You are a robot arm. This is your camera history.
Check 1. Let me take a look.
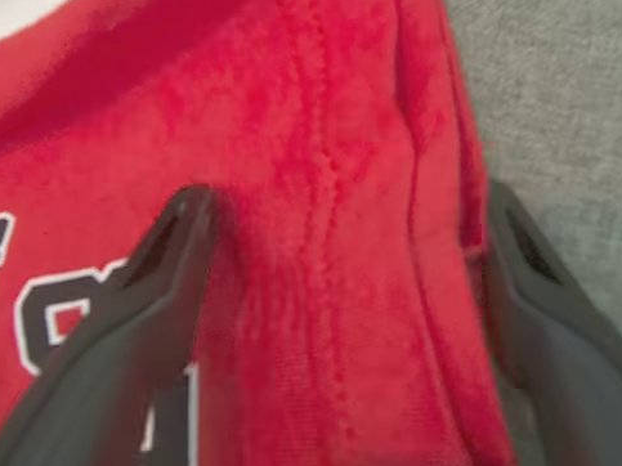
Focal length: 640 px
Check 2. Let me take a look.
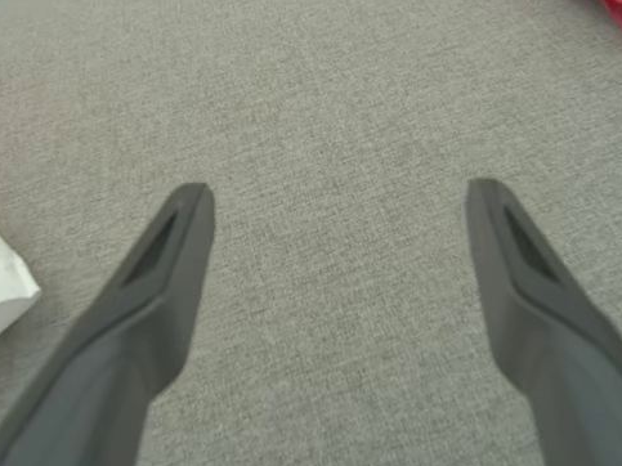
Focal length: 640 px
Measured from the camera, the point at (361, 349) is 18.3 centimetres away.
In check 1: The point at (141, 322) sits 7.9 centimetres from the camera.
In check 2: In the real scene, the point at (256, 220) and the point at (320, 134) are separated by 4.4 centimetres, point to point.
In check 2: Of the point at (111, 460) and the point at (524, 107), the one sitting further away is the point at (524, 107).
